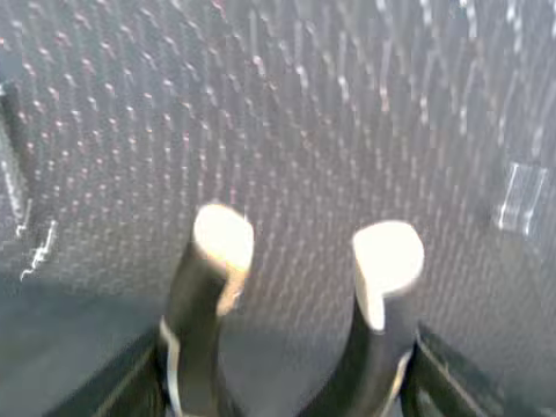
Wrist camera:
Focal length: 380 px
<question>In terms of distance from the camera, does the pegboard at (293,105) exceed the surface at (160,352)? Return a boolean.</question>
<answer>True</answer>
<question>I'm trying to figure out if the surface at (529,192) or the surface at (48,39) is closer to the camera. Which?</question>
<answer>surface at (48,39)</answer>
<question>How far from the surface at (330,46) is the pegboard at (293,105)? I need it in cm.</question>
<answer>4.3</answer>
